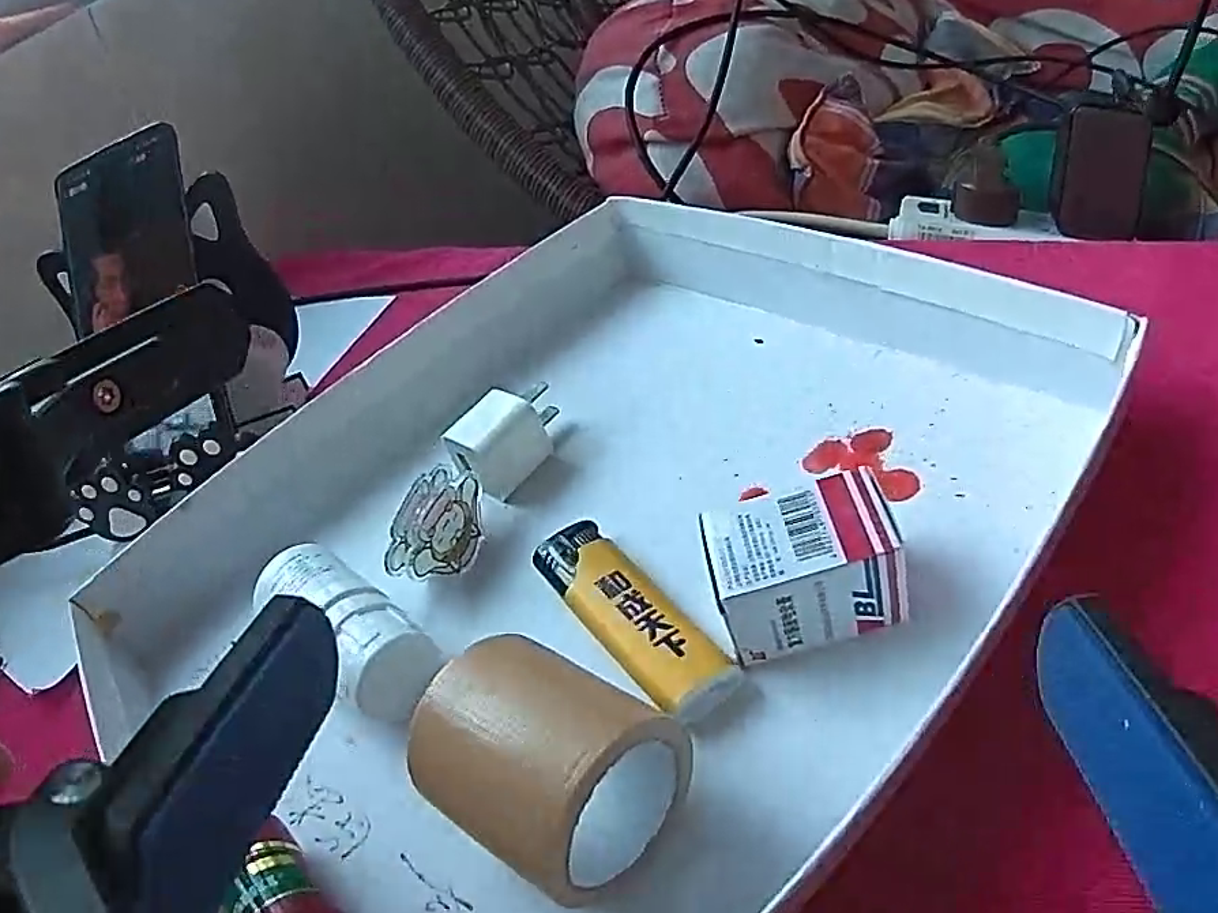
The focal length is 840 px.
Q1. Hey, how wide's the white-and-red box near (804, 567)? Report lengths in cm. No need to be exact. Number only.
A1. 5

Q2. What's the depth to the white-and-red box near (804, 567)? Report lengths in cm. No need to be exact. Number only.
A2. 20

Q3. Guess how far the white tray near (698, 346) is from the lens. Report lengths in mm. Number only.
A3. 346

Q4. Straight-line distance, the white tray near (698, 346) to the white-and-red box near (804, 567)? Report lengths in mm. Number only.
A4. 157

